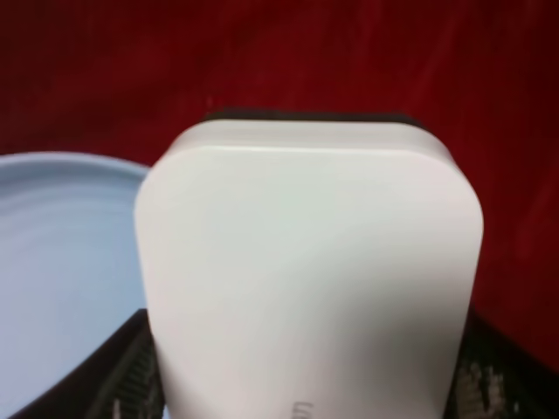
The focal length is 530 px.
Seen from the camera, which is farther off, pixel (x=38, y=37) or the bar at (x=306, y=270)? Tell me briefly.
Pixel (x=38, y=37) is farther.

How far apart, point to point, are pixel (x=38, y=37) and the bar at (x=306, y=270) (cm)? Tell me briefly.
I get 17.4 centimetres.

Tell me if pixel (x=420, y=237) is nearer to the camera than 18 centimetres. Answer yes or no.
Yes

In three-dimensional space, how far apart are pixel (x=420, y=237) and pixel (x=347, y=338) (cm)? Tell me briefly.
About 2.5 centimetres apart.

Using depth, how far is pixel (x=19, y=259) from pixel (x=487, y=50) (cm)? Tell me briefly.
Somewhere around 21.7 centimetres.

